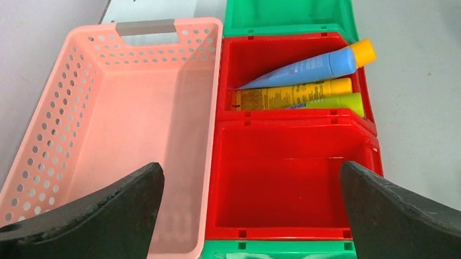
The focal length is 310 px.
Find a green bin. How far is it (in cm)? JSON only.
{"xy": [290, 2], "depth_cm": 46.5}
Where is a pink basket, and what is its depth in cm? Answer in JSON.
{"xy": [123, 117], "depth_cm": 43.1}
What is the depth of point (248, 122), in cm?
31.8
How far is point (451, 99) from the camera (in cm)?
40.0
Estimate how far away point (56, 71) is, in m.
0.374
